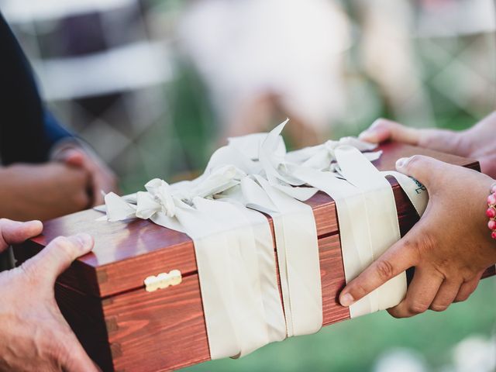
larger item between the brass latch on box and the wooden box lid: The wooden box lid
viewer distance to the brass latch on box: 78 cm
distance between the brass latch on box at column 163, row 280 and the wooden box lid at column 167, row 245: 3 cm
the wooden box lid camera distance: 78 cm
